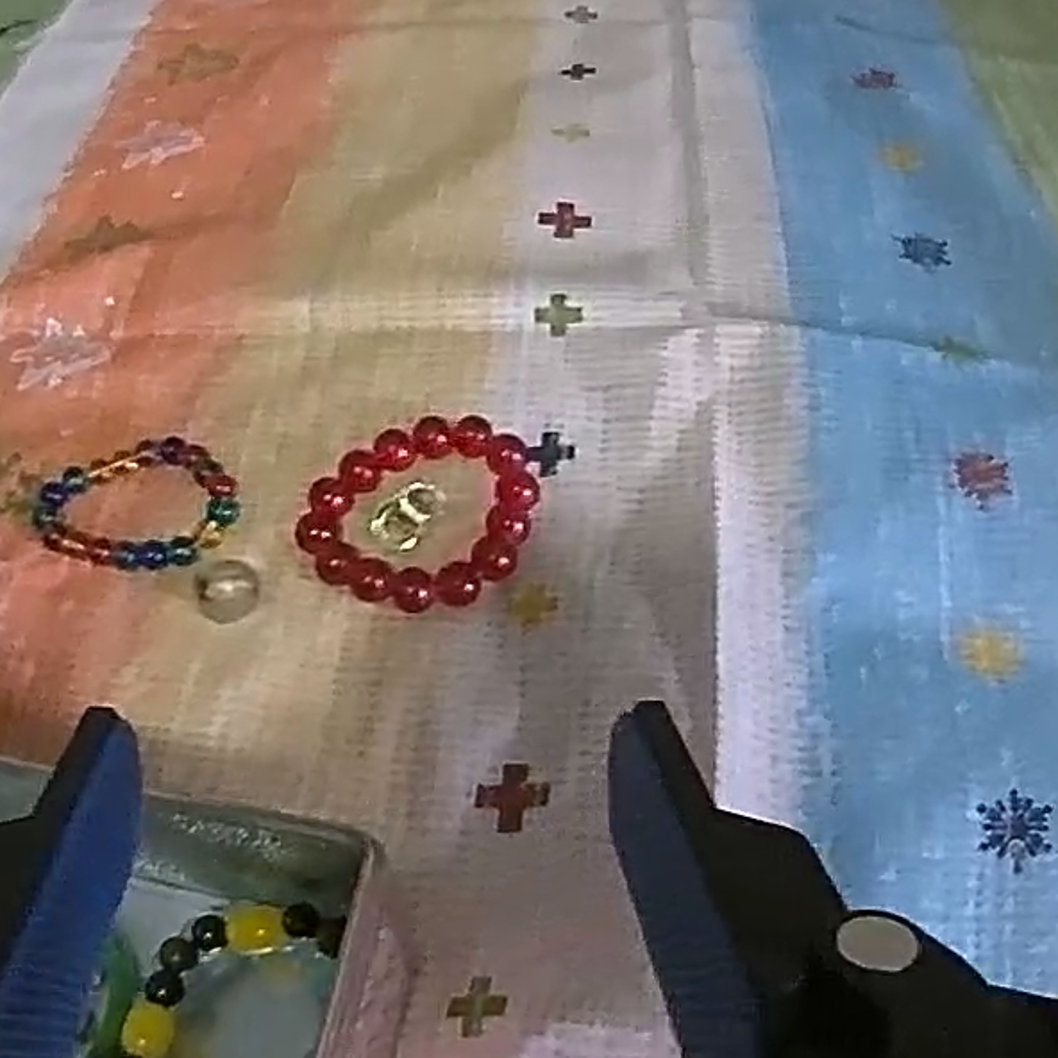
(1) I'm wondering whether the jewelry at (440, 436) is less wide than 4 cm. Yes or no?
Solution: no
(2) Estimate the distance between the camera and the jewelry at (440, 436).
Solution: about 35.4 cm
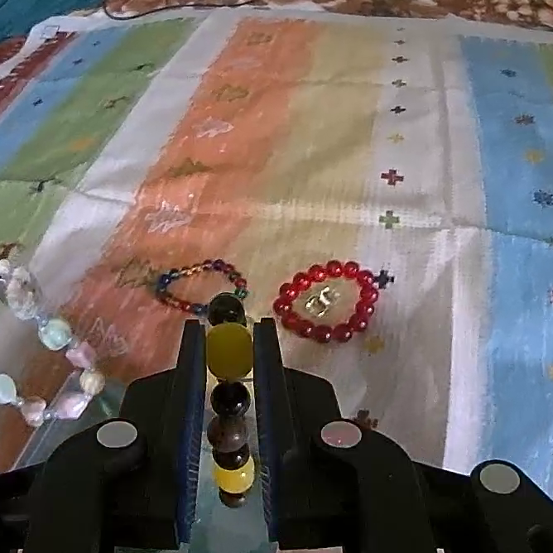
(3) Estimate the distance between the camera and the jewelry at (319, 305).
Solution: about 35.9 cm
